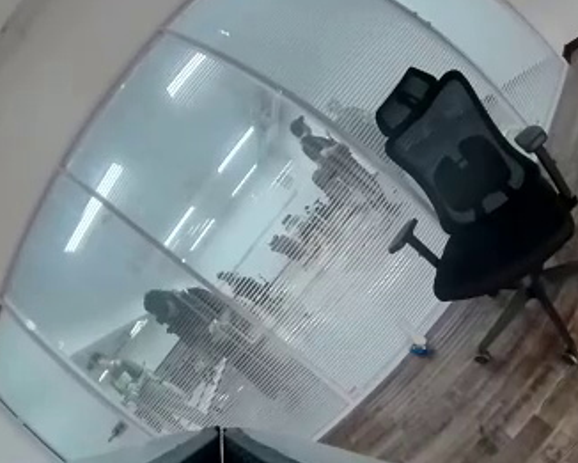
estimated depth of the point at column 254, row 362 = 1.25 m.
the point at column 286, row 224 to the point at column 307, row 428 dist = 1.11 m.
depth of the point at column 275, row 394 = 1.25 m.
